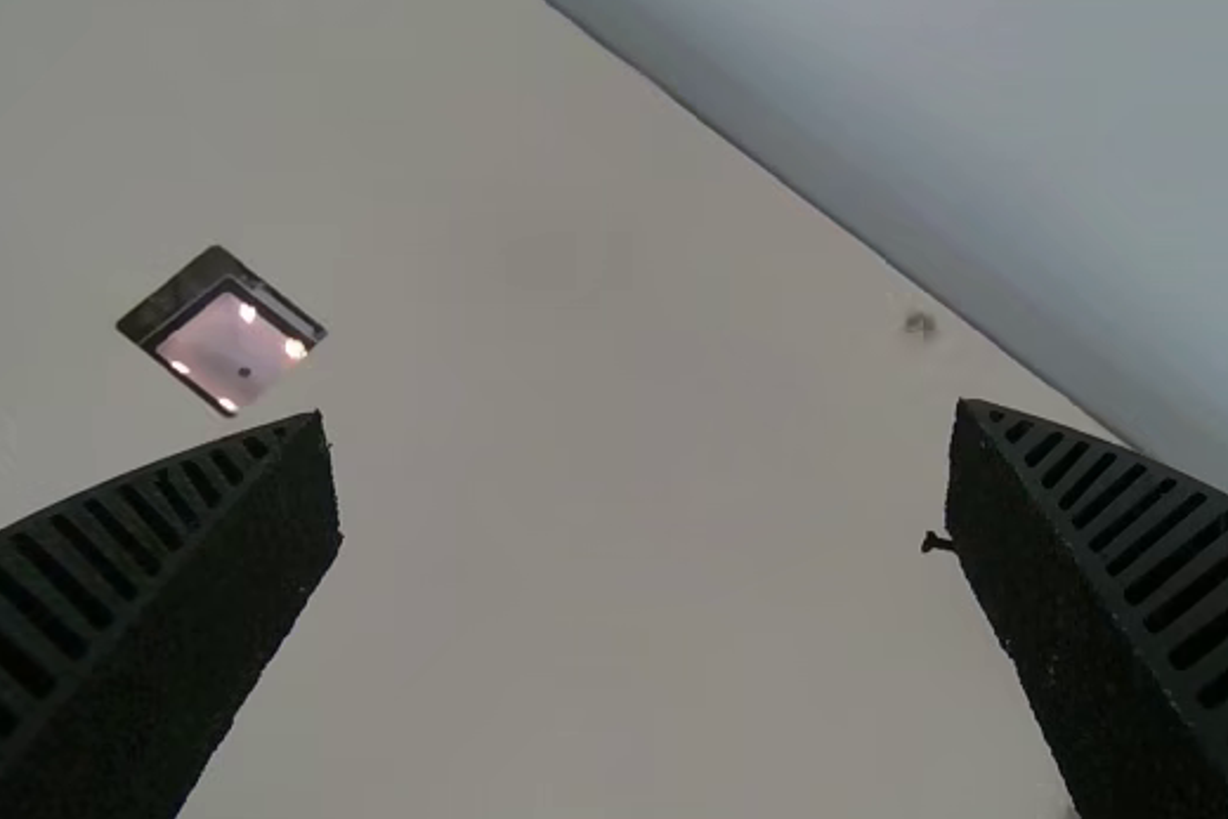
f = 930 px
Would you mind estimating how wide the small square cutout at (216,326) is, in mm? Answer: 62 mm.
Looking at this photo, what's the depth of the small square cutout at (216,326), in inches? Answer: 14.7 in.
